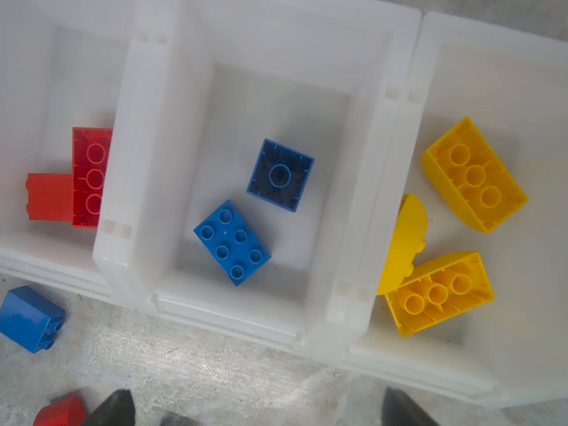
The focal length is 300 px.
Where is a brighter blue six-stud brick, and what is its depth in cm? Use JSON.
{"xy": [232, 242], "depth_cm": 20.5}
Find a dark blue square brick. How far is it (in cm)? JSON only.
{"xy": [281, 175], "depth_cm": 18.3}
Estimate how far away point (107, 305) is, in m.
0.236
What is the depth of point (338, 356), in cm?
18.5
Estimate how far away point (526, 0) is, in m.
0.207
